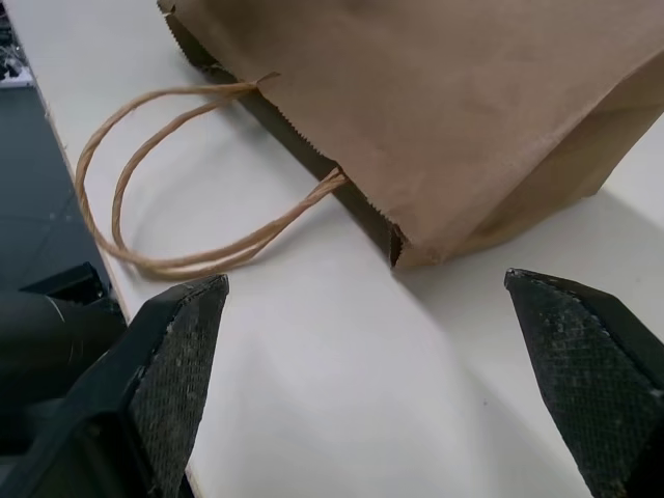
The distance between the lens and the spot at (580, 109) is 123 millimeters.
From the lens, the bag at (467, 105) is about 148 millimeters away.
The spot at (397, 383) appears at a camera distance of 147 millimeters.
Compared with the spot at (275, 436), the spot at (52, 310) is farther from the lens by 224 millimeters.
